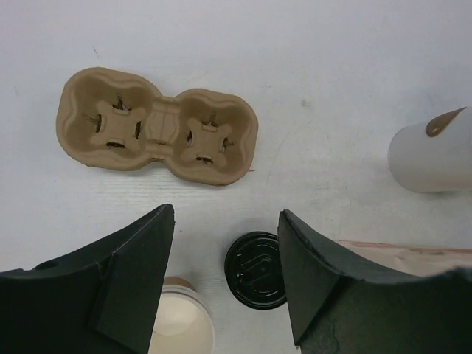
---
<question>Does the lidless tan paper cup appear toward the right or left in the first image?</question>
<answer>right</answer>
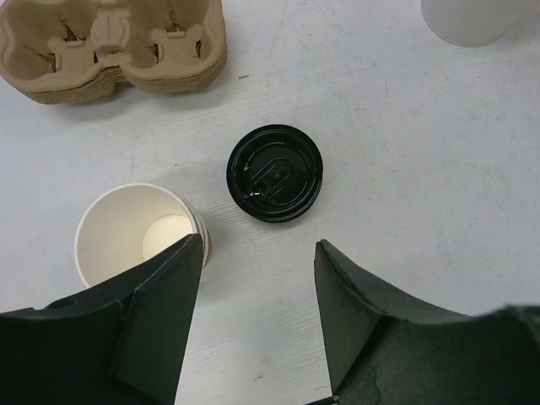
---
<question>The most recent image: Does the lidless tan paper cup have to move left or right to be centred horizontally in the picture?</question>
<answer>right</answer>
